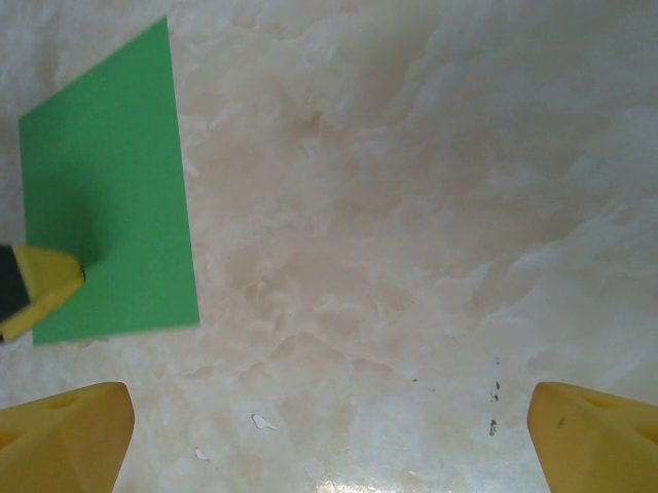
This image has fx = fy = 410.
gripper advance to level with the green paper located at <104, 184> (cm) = 20.6
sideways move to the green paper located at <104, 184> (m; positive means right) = -0.158
